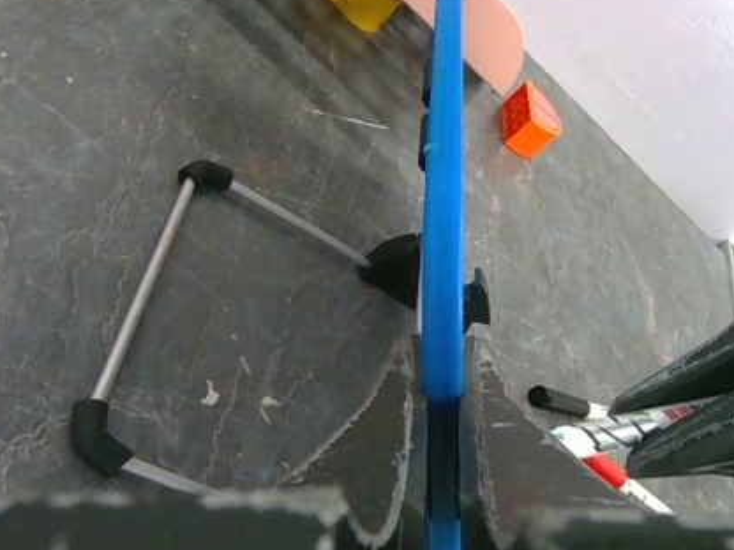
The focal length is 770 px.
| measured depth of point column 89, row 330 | 0.278 m |
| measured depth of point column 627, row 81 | 0.797 m |
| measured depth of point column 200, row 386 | 0.293 m |
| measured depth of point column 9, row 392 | 0.249 m |
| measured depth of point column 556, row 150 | 0.666 m |
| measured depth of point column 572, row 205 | 0.617 m |
